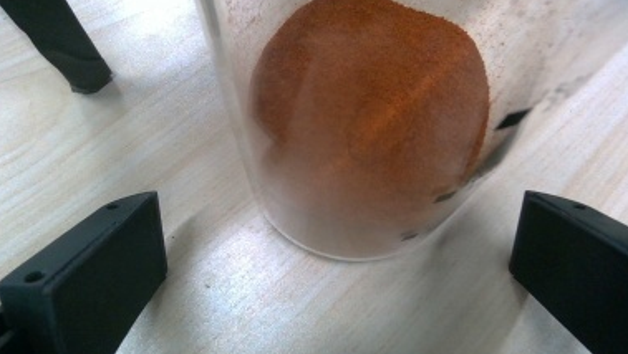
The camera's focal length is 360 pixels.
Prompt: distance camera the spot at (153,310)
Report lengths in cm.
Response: 9.2 centimeters.

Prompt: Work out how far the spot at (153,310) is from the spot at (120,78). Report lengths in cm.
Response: 8.4 centimeters.

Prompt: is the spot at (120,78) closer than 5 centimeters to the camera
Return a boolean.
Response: False

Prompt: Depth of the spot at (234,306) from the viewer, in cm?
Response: 9.4 centimeters.

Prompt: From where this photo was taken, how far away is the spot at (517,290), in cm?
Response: 10.1 centimeters.

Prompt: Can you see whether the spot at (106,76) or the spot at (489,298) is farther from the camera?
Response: The spot at (106,76).

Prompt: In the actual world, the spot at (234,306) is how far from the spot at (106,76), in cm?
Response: 8.9 centimeters.

